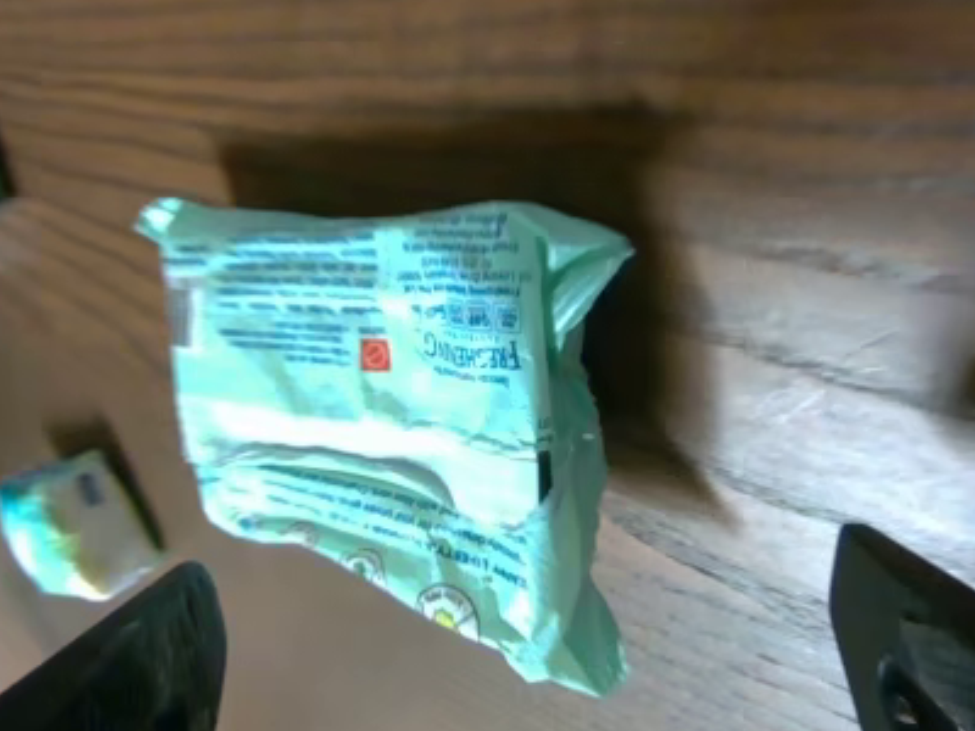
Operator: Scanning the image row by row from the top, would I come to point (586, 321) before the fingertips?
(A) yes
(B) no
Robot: A
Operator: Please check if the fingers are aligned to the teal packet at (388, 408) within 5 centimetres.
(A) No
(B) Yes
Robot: B
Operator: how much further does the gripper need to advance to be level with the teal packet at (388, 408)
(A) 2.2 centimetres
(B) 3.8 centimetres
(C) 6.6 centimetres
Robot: B
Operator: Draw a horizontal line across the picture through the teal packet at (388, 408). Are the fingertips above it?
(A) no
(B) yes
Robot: A
